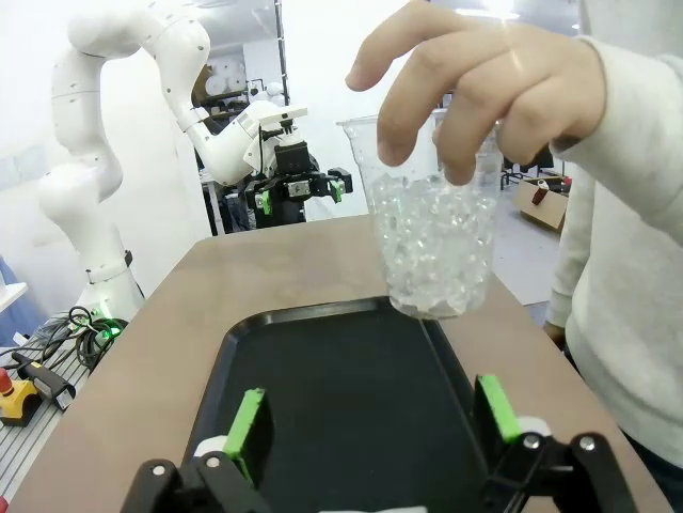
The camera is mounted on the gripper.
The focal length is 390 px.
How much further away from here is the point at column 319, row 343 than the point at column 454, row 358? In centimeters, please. ~7.7 cm
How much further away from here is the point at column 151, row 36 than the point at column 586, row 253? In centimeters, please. ~8.9 cm
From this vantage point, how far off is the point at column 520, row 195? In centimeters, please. ~370.9 cm
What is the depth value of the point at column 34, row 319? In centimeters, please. ~190.0 cm
